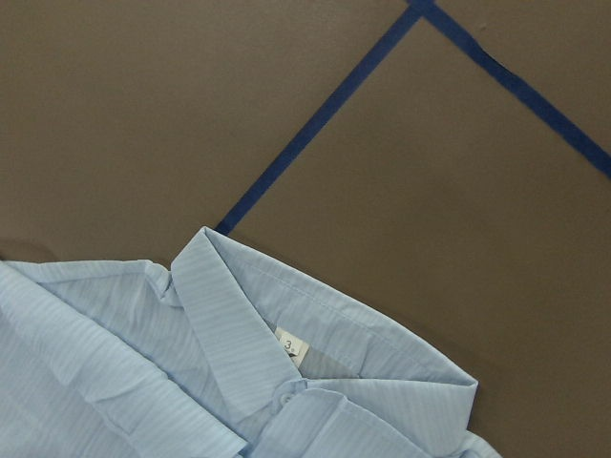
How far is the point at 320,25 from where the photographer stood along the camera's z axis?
28.1cm

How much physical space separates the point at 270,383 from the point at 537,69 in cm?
25.5

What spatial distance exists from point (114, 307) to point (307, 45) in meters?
0.228

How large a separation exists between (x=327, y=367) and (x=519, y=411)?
4.71 inches

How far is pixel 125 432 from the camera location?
0.321 m

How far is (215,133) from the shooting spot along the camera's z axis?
0.971 feet

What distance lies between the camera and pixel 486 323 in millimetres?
270

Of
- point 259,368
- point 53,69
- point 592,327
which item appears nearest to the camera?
point 592,327

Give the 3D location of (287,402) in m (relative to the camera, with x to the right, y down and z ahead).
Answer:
(-0.012, 0.115, 0.292)

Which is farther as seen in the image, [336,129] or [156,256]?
[156,256]

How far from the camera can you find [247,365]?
11.78 inches

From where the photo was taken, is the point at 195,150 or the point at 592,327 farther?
the point at 195,150

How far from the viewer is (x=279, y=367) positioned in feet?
0.966

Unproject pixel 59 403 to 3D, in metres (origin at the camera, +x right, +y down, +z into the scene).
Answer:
(-0.189, 0.135, 0.337)

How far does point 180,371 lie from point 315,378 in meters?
0.098

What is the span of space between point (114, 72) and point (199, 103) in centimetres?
6.8

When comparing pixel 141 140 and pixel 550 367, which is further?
pixel 141 140

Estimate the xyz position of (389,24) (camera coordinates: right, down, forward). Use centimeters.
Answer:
(5.1, -12.5, 27.2)

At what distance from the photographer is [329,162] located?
0.284 m

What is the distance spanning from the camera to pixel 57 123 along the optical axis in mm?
325

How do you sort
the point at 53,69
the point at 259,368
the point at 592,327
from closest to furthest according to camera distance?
1. the point at 592,327
2. the point at 259,368
3. the point at 53,69

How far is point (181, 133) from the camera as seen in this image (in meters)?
0.299

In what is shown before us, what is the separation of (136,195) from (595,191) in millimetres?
291
